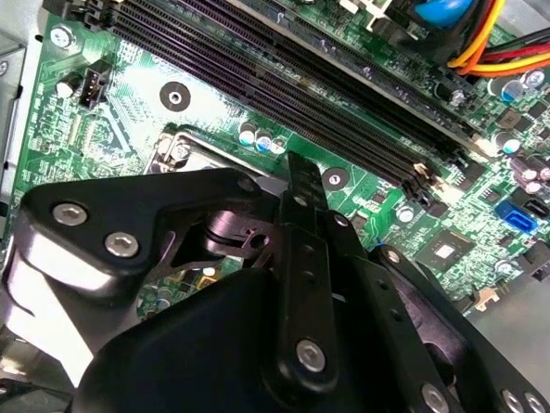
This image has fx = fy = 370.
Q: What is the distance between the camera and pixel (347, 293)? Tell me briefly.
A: Estimated at 10 centimeters.
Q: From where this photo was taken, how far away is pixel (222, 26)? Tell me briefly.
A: Around 13 centimeters.
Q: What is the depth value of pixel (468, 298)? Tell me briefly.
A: Depth: 19 centimeters.
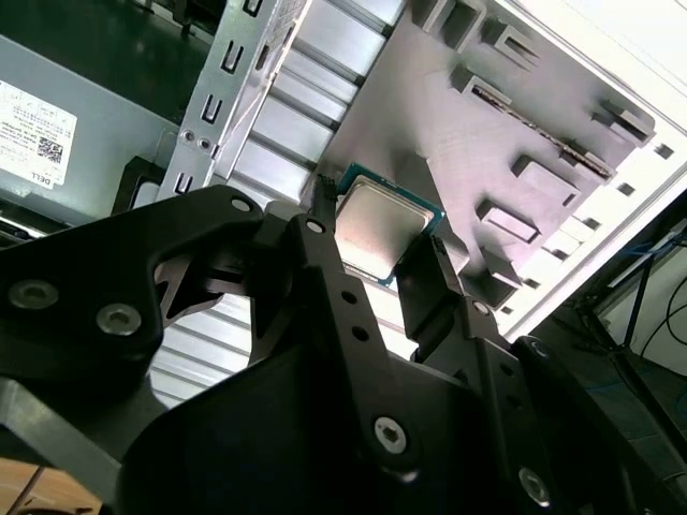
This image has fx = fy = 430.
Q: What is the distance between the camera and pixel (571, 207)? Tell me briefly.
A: Estimated at 37 centimeters.
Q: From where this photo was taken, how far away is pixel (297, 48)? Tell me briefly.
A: Around 31 centimeters.
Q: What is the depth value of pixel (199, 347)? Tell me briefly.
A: Depth: 48 centimeters.
